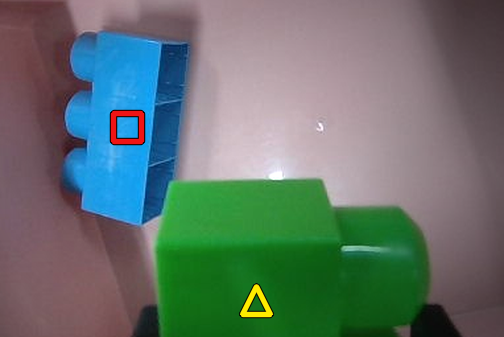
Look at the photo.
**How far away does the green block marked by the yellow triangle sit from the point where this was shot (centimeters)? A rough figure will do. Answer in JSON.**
{"result_cm": 13}

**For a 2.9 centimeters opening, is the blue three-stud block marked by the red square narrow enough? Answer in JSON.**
{"result": false}

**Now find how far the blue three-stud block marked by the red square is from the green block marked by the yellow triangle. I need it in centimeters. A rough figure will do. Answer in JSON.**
{"result_cm": 19}

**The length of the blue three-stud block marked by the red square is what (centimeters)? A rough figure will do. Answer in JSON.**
{"result_cm": 9}

